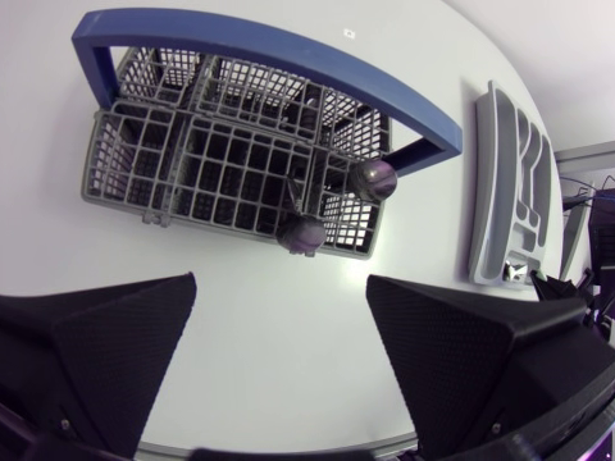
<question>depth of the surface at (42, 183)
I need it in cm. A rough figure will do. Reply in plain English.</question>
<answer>About 22 cm from the camera.</answer>
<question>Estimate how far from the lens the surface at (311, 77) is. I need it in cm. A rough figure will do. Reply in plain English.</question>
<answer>Around 10 cm.</answer>
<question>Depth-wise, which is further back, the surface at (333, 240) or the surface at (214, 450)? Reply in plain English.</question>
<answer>The surface at (214, 450) is more distant.</answer>
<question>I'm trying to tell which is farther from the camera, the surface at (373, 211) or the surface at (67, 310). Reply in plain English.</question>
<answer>The surface at (373, 211), by depth.</answer>
